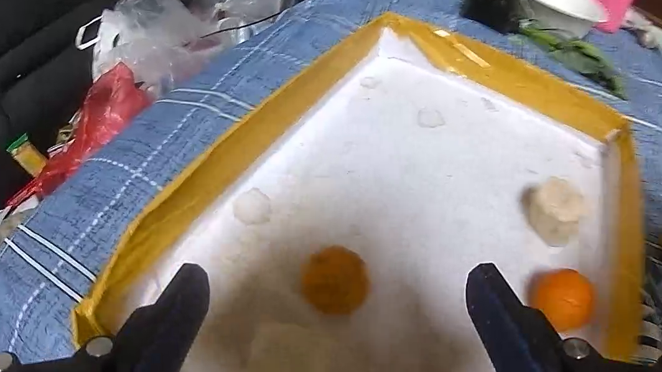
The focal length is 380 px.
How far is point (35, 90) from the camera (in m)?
0.59
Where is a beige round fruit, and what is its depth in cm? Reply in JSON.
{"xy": [555, 209], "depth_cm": 19.3}
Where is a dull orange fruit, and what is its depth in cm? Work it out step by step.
Location: (335, 279)
Edge pixels: (300, 281), (369, 281)
Span in pixels = 369 - 300 = 69 px
Physical span ≈ 3.1 cm
Distance from the camera = focal length × physical span / span in pixels = 380 × 3.1 / 69 = 17.1 cm
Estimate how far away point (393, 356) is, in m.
0.16
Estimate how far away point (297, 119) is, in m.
0.24
